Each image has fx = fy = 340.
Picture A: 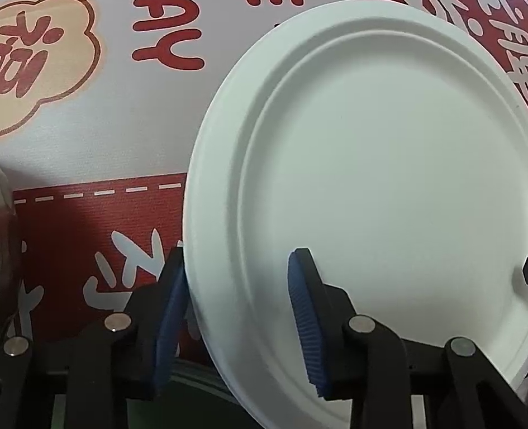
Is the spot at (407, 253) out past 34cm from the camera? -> nope
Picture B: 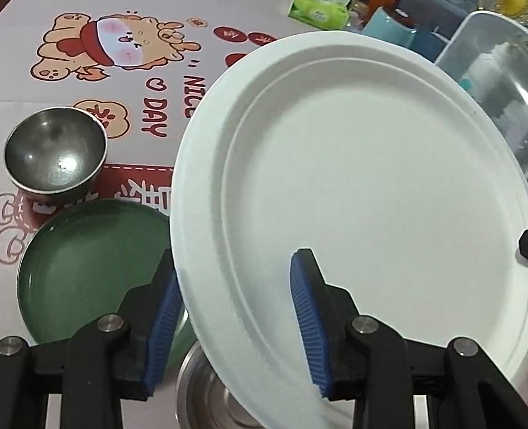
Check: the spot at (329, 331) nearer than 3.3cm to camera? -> nope
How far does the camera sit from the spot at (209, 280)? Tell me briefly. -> 10.0cm.
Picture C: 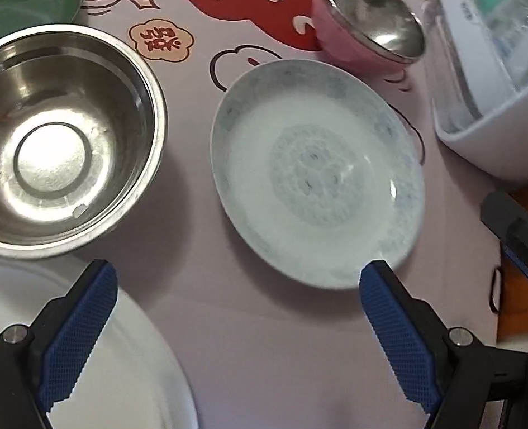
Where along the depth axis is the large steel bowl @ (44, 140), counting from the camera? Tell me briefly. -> 19.5cm or so.
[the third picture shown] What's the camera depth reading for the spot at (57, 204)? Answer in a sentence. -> I'd say 19.1cm.
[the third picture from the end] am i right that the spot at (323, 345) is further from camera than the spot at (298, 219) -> nope
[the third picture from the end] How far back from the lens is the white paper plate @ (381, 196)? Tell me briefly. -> About 14.3cm from the camera.
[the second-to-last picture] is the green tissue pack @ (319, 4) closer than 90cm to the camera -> yep
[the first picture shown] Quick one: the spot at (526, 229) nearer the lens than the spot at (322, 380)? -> nope
